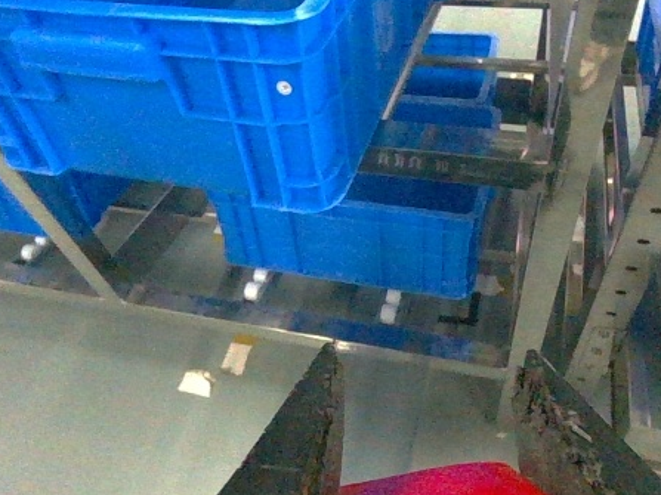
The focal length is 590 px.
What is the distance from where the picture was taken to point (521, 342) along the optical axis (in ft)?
2.50

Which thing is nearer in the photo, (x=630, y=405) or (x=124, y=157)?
(x=124, y=157)

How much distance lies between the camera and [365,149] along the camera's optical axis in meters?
0.54

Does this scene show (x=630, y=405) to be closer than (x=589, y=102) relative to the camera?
No

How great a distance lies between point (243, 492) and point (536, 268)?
614 mm

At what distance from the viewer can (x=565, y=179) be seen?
0.52 m

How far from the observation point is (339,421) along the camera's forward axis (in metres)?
0.09

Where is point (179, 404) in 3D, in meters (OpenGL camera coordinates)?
(-0.286, -0.300, -1.160)

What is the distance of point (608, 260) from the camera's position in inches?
25.22

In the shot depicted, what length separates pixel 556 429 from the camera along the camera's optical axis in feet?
0.25

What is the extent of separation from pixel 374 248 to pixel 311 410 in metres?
0.81

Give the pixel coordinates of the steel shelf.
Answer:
(602,114)

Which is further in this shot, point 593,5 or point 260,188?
point 260,188

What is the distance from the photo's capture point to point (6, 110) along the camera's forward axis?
49.8 cm

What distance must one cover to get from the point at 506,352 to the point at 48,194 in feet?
2.22

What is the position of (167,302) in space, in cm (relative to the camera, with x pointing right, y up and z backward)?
(-26.3, -9.0, -98.7)

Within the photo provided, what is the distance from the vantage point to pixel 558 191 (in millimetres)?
532

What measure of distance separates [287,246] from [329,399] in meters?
0.87
